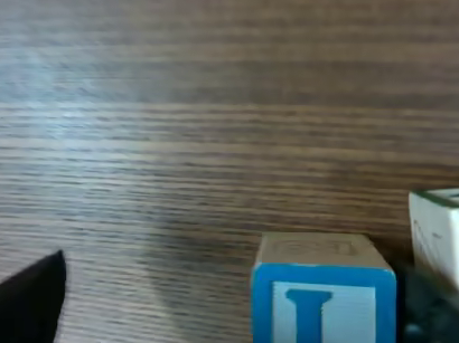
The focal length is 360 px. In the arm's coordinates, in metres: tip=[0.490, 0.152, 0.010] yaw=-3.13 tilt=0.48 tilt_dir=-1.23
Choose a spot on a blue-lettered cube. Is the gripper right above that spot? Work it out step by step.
Blue-lettered cube: pixel (324, 276)
Going straight down, the gripper lands at: (232, 253)
Gap right in the image ≈ 0.025 m
Gap up in the image ≈ 0.006 m, after correcting for the viewing angle (in raw pixels, the point is below the landing spot)
Image right, in the arm's axes = (cos(yaw), sin(yaw)) = (cos(-3.13), sin(-3.13)) = (-1.000, -0.012)
Image up, in the arm's axes = (-sin(yaw), cos(yaw)) = (0.012, -1.000)
Move = gap right × image right + gap up × image up = 0.025 × (-1.000, -0.012) + 0.006 × (0.012, -1.000) = (-0.025, -0.006) m
Goal = tip + move = (0.490, 0.152) + (-0.025, -0.006) = (0.465, 0.146) m
Length of the move = √((-0.025)² + (-0.006)²) = 0.026 m
Lined up (within 0.02 m)? 0.026 ≥ 0.02, so no
